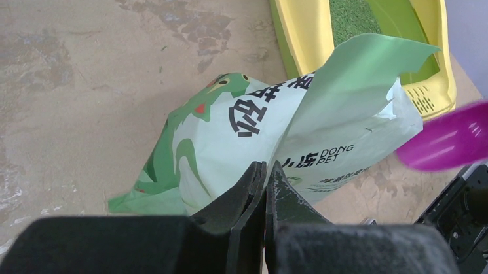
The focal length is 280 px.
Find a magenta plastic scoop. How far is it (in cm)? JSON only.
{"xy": [477, 133], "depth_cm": 28.2}
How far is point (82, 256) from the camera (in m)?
0.030
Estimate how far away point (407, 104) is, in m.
0.213
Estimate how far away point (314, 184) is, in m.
0.219
